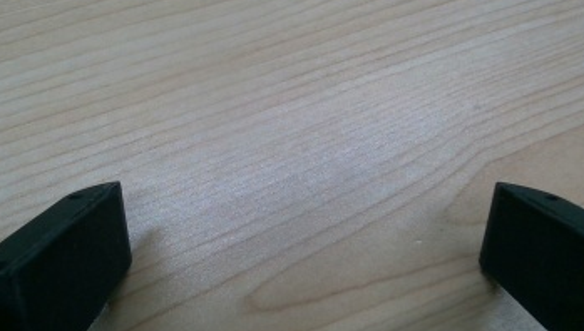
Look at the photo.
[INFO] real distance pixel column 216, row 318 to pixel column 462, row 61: 5 inches
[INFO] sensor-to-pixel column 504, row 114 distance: 5 inches
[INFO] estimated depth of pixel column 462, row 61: 5 inches
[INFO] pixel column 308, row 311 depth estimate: 4 inches
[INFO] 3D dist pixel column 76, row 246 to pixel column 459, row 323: 4 inches
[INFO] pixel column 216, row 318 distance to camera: 3 inches
